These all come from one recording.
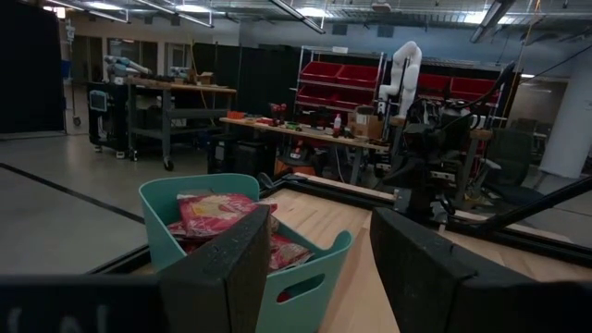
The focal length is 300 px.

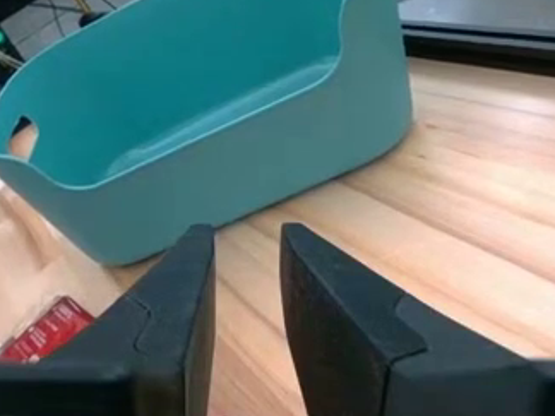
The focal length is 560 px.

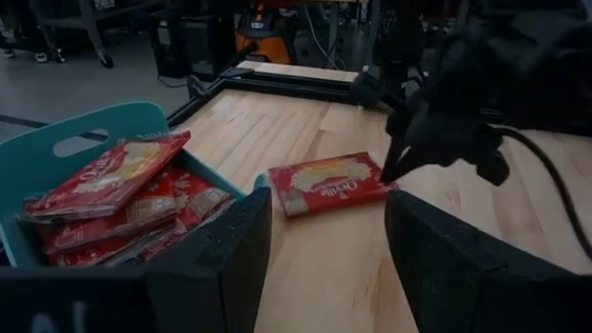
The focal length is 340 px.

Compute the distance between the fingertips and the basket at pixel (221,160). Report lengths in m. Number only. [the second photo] 0.222
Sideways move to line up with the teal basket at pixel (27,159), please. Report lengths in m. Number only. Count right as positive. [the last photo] -0.294
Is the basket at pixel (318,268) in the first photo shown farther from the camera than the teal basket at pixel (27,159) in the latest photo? no
